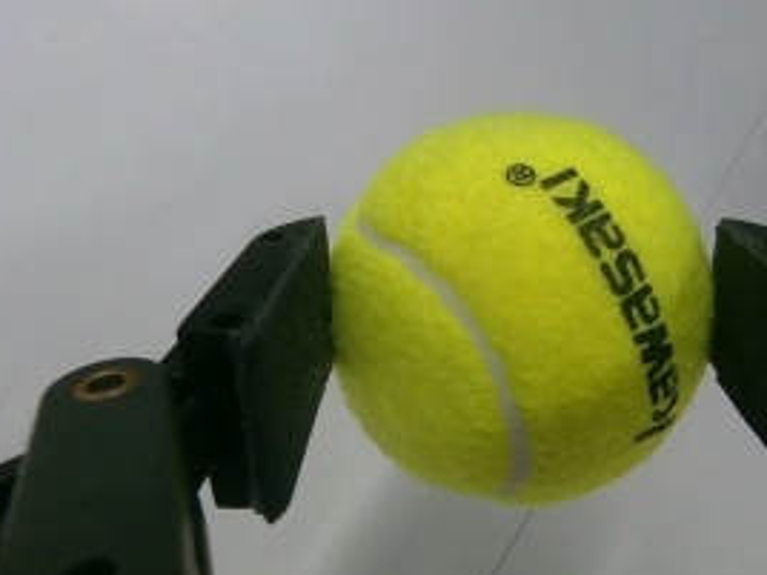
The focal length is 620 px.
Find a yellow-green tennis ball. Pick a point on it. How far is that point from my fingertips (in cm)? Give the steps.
Where the fingertips would meet: at (507, 290), depth ≈ 10.8 cm
Yellow-green tennis ball: at (525, 290), depth ≈ 8.0 cm
Forward = object depth − fingertip depth = 8.0 − 10.8 = -2.8 cm
Right of the fingertips ≈ 0.1 cm
Down from the fingertips ≈ 0.1 cm
Total distance = √(forward² + right² + down²) = √((-2.8)² + 0.1² + 0.1²) = 2.8 cm
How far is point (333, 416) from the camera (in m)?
0.19
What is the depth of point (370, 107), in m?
0.26
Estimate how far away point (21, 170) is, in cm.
20.9
